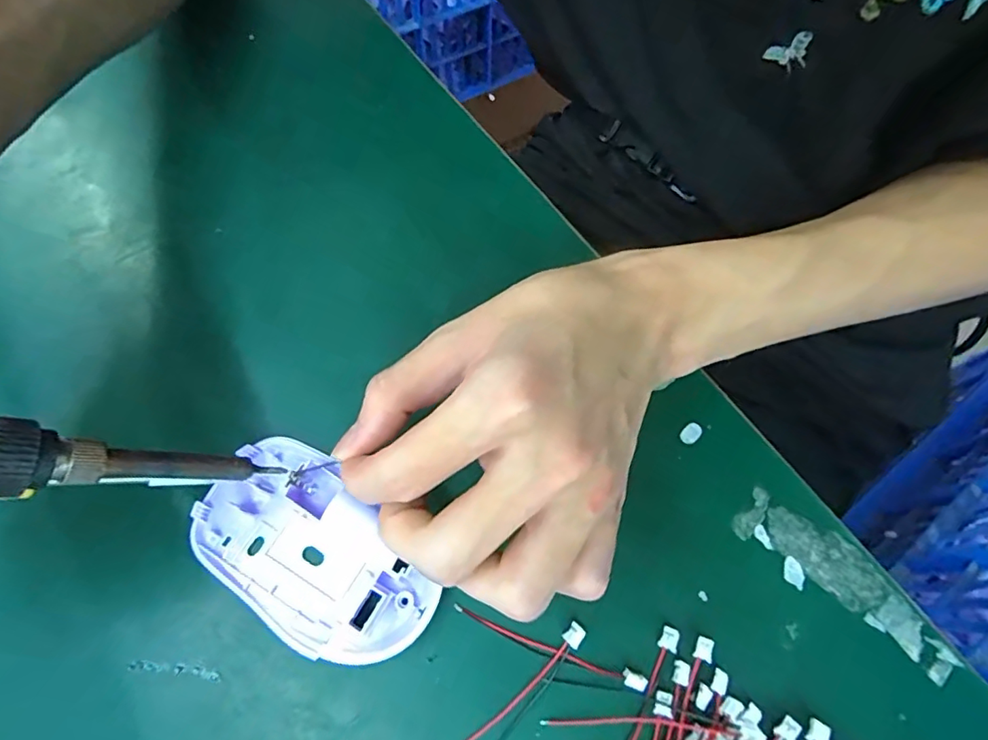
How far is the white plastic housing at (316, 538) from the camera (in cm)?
19.0
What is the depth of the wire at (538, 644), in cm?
18.6
